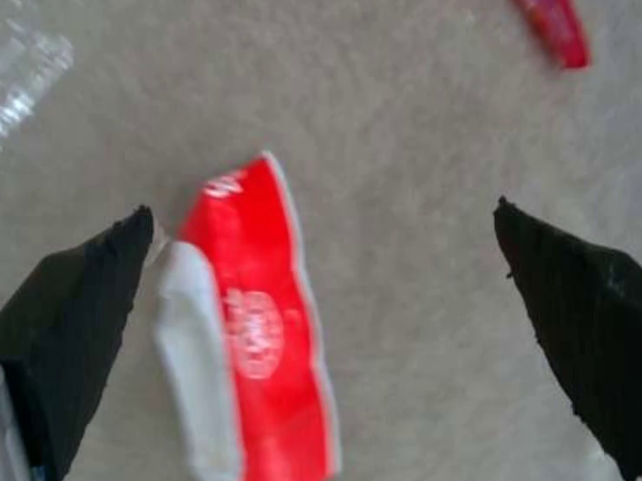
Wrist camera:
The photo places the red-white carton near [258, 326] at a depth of 24 cm.
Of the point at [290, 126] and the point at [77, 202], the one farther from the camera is the point at [290, 126].
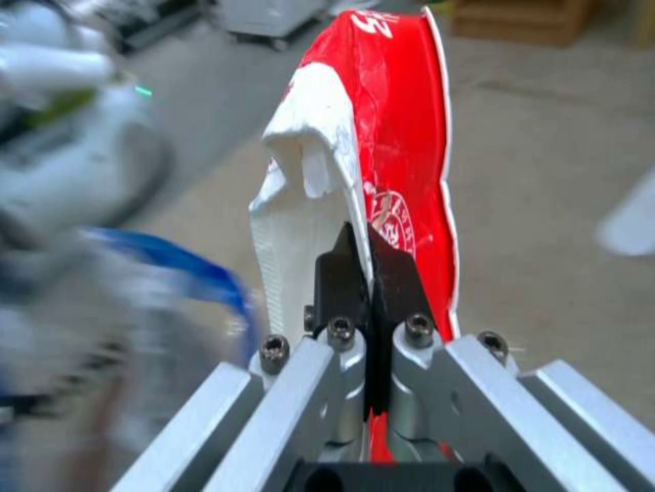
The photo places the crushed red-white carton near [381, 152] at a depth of 16 cm.
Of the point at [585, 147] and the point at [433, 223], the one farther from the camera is the point at [585, 147].
